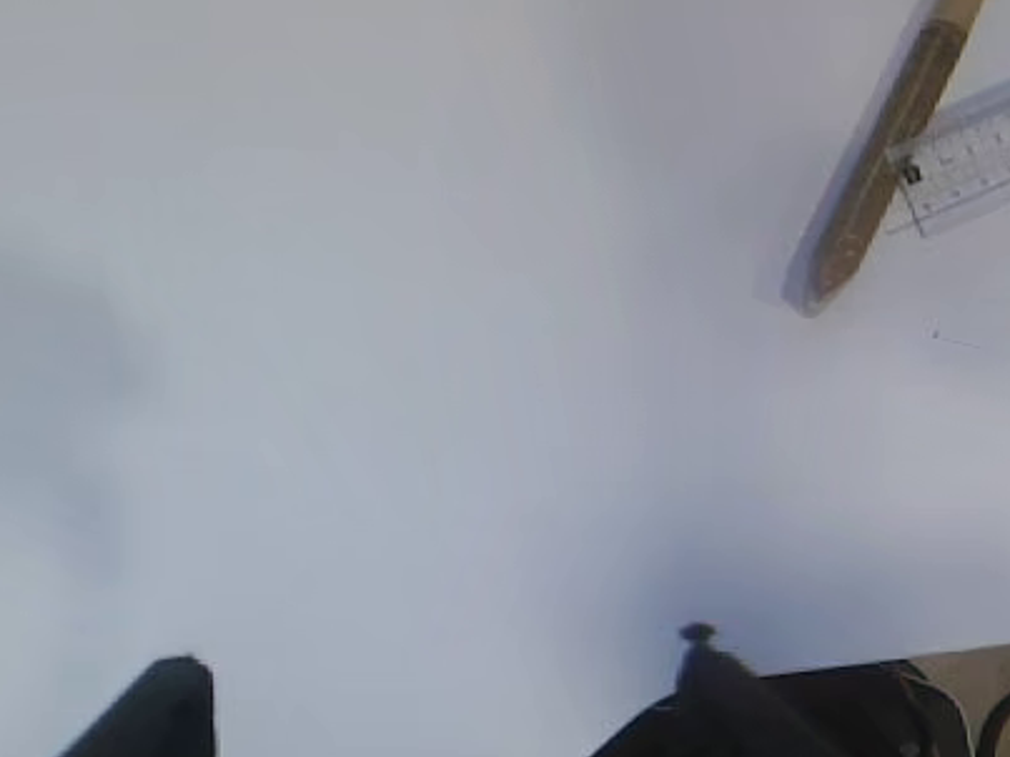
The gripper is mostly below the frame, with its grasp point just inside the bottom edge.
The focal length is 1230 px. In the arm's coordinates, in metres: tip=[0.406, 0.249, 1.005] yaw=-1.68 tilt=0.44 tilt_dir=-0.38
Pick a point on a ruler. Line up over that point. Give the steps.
Ruler: pixel (1006, 144)
Going straight down, the gripper lands at: (322, 572)
Gap right in the image ≈ 0.213 m
Gap up in the image ≈ 0.135 m
Image right, in the arm's axes = (cos(yaw), sin(yaw)) = (cos(-1.68), sin(-1.68)) = (-0.109, -0.994)
Image up, in the arm's axes = (-sin(yaw), cos(yaw)) = (0.994, -0.109)
Move = gap right * image right + gap up * image up = 0.213 * (-0.109, -0.994) + 0.135 * (0.994, -0.109) = (0.111, -0.226) m
Goal = tip + move = (0.406, 0.249) + (0.111, -0.226) = (0.517, 0.023) m
Distance to move = sqrt(0.111^2 + (-0.226)^2) = 0.252 m
Lined up before moving (within 0.02 m)? 0.252 >= 0.02, so no
